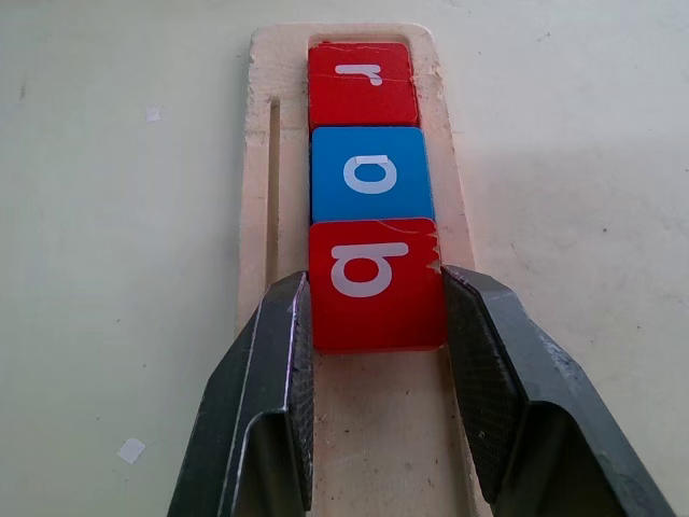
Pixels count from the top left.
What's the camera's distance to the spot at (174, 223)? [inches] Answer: The spot at (174, 223) sits about 4.7in away.
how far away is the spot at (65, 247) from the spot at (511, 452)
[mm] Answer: Straight line: 119mm.
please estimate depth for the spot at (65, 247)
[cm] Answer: It's about 11.6cm away.
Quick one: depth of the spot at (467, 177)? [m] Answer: Around 0.125m.
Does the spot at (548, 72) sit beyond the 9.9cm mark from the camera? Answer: yep
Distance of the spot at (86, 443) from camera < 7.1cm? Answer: nope
